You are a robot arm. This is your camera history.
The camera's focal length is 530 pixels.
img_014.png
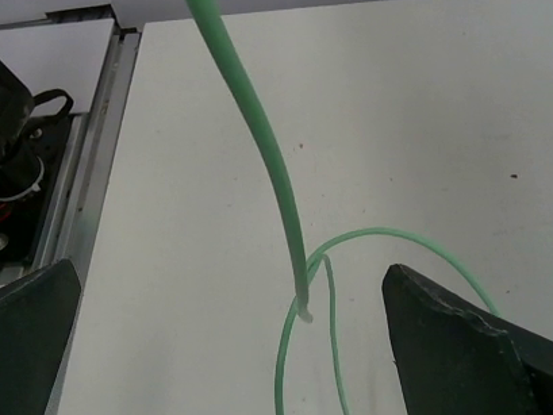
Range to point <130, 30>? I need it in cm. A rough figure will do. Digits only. 76
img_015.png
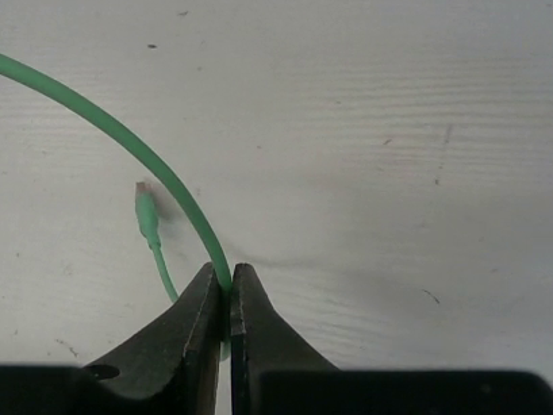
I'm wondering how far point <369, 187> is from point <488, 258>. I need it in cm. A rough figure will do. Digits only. 5
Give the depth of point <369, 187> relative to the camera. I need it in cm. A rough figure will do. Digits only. 22
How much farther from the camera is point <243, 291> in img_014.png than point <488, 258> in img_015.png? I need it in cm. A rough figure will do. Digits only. 26
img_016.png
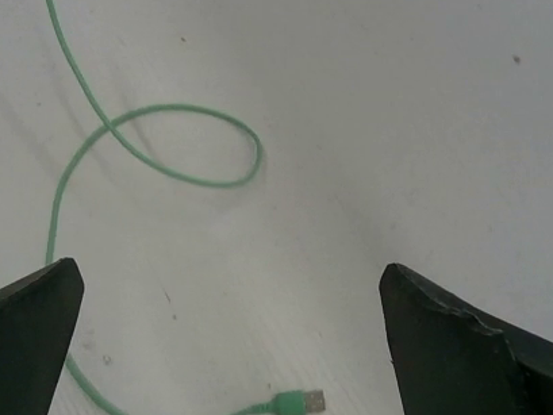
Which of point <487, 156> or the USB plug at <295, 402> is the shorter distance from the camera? USB plug at <295, 402>
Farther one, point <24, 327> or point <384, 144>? point <384, 144>
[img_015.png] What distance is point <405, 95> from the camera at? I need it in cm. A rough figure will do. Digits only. 22
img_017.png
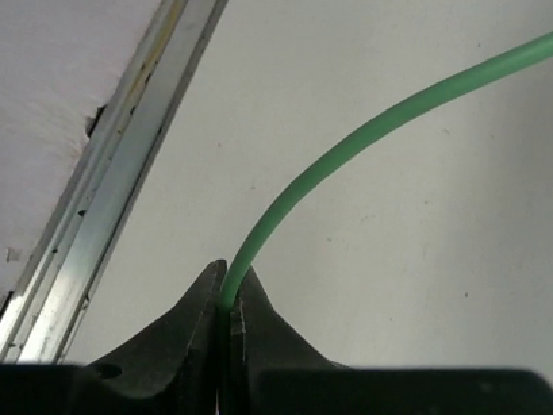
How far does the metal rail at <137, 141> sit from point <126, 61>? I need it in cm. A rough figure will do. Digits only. 6
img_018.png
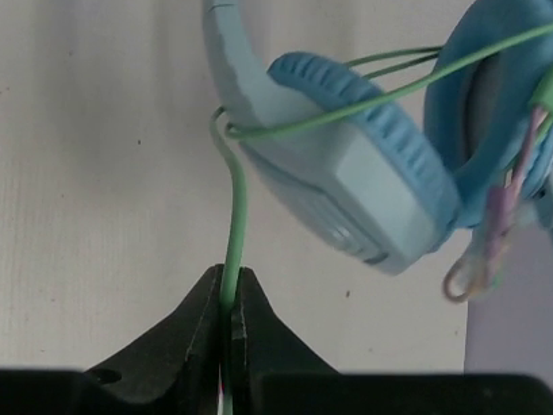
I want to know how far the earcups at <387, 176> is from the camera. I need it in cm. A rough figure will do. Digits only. 21
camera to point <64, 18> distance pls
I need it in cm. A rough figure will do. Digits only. 35
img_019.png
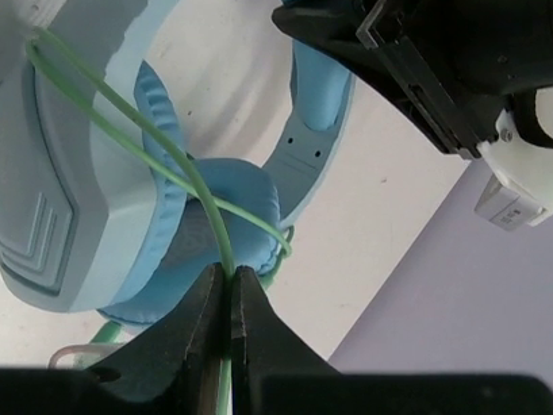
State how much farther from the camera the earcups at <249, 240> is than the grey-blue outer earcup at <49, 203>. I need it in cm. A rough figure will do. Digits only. 8
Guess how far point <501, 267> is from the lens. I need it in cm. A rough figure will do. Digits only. 65
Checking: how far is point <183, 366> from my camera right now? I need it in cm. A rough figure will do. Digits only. 8
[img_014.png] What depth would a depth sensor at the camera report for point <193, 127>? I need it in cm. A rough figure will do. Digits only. 60
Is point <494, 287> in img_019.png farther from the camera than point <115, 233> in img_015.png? Yes
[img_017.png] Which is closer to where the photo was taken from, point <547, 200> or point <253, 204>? point <253, 204>
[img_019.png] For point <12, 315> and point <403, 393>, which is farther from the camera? point <12, 315>
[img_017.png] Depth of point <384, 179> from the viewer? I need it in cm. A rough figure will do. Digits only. 41
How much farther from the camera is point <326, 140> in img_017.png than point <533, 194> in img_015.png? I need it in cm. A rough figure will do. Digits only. 19
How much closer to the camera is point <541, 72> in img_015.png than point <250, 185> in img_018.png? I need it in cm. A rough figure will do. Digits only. 25
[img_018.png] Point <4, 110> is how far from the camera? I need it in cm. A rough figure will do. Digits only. 33
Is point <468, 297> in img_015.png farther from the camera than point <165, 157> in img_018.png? No
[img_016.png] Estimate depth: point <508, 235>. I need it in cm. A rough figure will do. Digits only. 37
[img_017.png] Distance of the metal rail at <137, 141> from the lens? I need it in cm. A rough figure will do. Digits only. 36
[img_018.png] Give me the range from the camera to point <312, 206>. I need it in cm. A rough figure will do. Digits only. 23
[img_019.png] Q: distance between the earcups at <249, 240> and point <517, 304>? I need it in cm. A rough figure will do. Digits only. 48
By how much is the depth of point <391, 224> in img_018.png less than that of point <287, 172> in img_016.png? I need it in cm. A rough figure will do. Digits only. 16
